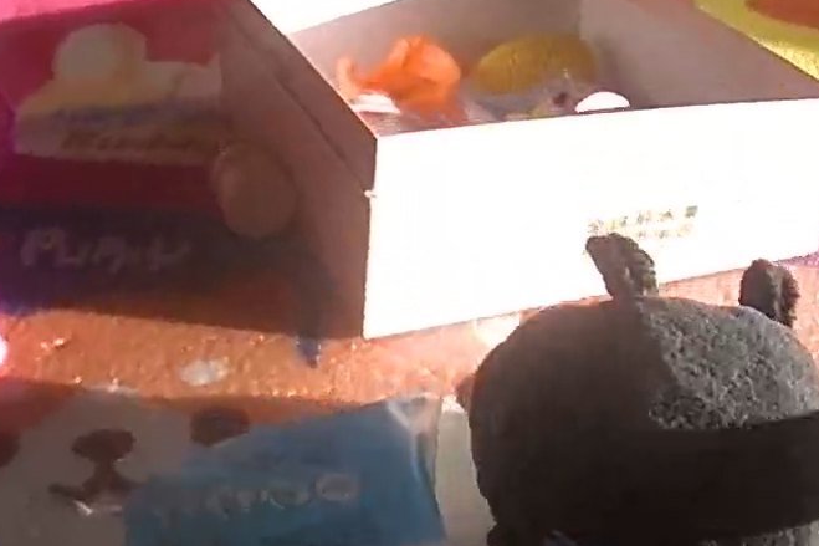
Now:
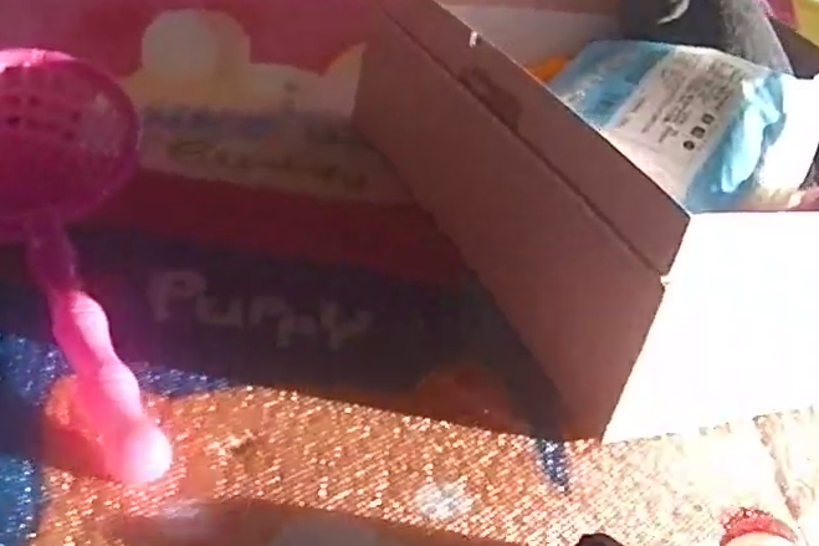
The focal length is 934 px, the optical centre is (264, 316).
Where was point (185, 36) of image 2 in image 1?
[91, 47]
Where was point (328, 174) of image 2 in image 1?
[189, 146]
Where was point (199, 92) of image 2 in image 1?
[100, 93]
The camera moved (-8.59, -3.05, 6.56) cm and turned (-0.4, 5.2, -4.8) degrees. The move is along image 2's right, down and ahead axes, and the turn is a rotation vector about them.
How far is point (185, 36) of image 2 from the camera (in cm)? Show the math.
Same point in image 1: (91, 47)
Lens distortion: too large to triangulate
Depth ~ 39.4 cm
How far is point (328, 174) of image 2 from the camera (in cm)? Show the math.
Same point in image 1: (189, 146)
Lens distortion: small
Corrected for the turn = (189, 146) rotated by (0.4, -5.2, 4.8) degrees = (118, 128)
Shift in x = 118 - 328 = -210 px
Pixels from centre = 118 - 264 = -146 px
Depth = (focal length * move right - pixels from centre * move ahead) / shift = (934 * (-8.59) - (-146) * 6.56) / (-210) = (-8023.06 - (-957.76)) / (-210) = -7065.3 / (-210) = 33.6 cm
